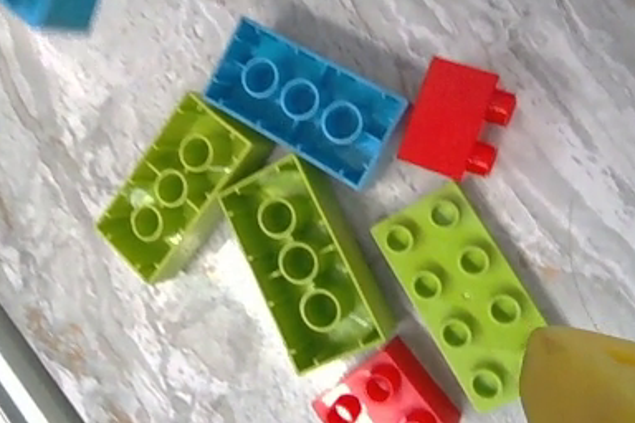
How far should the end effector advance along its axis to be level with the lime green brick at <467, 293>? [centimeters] 8.5 cm along the approach axis.
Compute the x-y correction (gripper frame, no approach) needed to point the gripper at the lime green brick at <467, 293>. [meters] Move 0.072 m right and 0.059 m down.
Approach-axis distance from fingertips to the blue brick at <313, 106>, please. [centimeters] Still 12.3 cm.
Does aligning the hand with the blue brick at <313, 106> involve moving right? Yes
